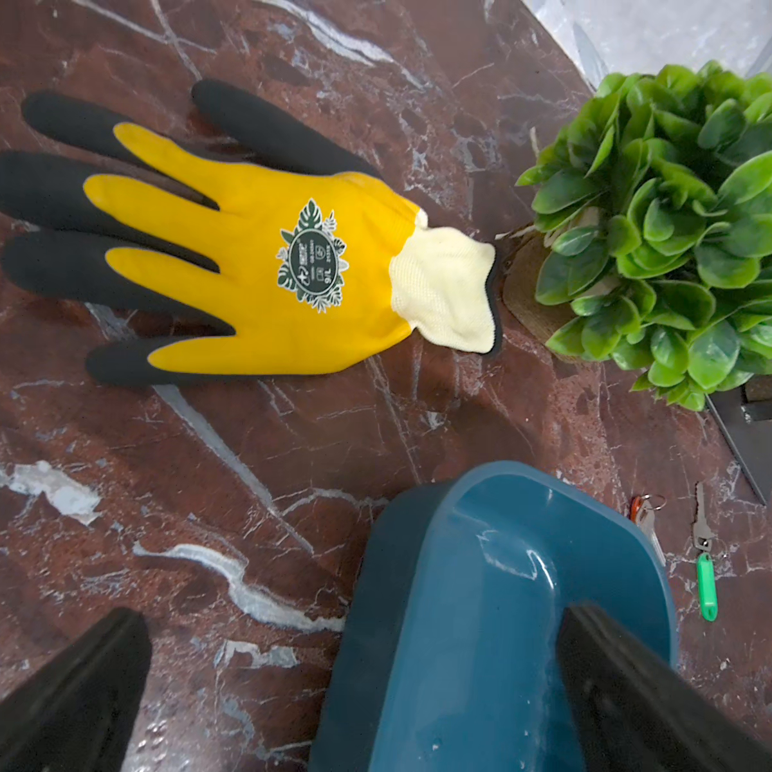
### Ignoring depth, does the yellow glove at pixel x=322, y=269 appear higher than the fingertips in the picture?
Yes.

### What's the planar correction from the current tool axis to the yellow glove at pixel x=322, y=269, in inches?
Left: 0.6 inches; up: 1.6 inches.

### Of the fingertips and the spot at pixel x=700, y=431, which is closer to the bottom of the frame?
The fingertips.

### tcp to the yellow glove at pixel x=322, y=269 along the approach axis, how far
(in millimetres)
147 millimetres.

